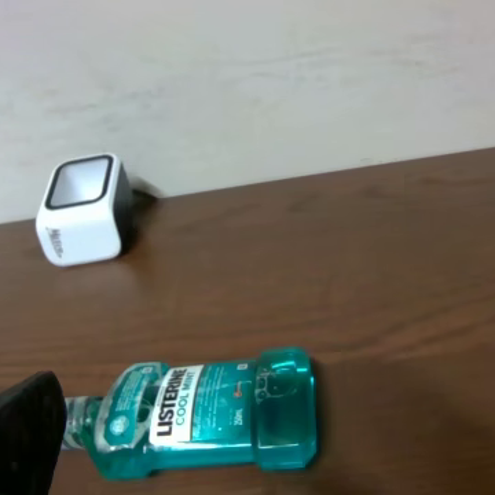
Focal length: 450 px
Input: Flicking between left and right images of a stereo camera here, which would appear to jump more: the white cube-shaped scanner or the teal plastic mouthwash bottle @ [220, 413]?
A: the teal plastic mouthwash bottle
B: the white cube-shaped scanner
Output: A
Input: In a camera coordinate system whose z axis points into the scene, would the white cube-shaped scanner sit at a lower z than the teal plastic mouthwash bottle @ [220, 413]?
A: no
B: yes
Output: A
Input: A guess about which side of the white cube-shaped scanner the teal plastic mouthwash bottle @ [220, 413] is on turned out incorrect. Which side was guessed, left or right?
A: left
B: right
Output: A
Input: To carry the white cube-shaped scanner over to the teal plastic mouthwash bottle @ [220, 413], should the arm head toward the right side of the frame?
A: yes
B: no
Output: A
